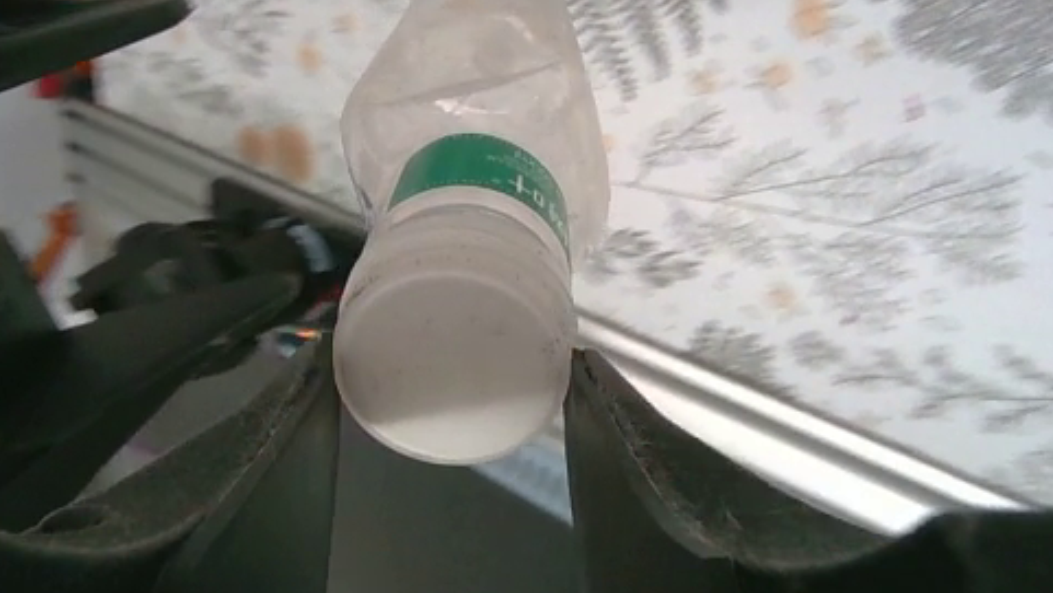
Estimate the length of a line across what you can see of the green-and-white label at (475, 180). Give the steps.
True size: about 3.3 cm
Endpoints: (409, 162), (565, 205)
Size in pixels = sqrt((565 - 409)^2 + (205 - 162)^2) = 162 px
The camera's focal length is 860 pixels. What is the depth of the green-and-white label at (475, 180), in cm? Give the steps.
Distance = focal length * true size / size in pixels = 860 * 3.3 / 162 = 17.5 cm
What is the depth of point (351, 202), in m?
0.539
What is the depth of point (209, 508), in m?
0.076
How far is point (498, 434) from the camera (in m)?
0.141
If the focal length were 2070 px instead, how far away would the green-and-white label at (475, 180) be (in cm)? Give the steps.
Distance = focal length * true size / size in pixels = 2070 * 3.3 / 162 = 42.2 cm
